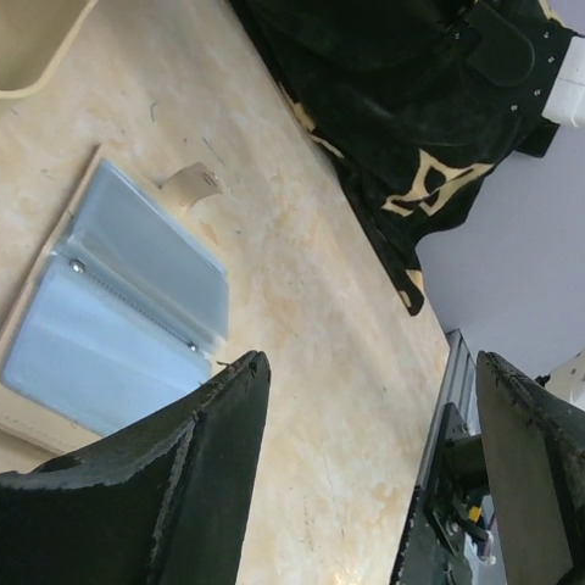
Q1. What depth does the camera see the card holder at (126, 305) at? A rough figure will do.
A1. 24 centimetres

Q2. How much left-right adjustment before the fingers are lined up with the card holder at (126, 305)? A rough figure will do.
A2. Left 11 centimetres

